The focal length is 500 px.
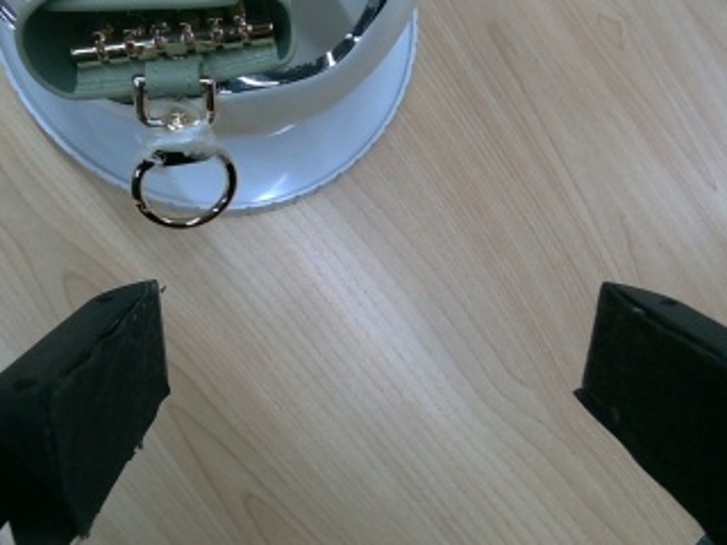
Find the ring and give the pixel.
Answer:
(182, 191)

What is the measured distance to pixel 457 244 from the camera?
0.235 m

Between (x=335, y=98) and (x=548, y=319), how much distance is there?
6.31 inches

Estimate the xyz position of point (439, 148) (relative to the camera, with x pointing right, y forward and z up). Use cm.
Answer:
(3.5, 23.3, 5.8)

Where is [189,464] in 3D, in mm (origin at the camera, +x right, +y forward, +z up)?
(-72, 200, -80)

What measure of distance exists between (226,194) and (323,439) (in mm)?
124

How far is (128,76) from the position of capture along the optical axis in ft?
0.388

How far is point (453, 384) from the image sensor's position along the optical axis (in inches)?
9.17

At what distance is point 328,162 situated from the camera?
0.671 ft

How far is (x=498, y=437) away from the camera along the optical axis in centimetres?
23.9

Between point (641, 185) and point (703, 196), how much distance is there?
0.129 feet

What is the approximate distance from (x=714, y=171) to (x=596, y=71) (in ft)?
0.286

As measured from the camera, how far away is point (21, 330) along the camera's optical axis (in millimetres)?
184

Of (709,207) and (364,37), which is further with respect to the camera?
(709,207)

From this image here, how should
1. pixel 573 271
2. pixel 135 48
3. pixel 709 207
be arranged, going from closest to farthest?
pixel 135 48
pixel 573 271
pixel 709 207

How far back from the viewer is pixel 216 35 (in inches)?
4.65

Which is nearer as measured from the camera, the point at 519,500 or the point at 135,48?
the point at 135,48

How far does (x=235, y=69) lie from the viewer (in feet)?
0.395
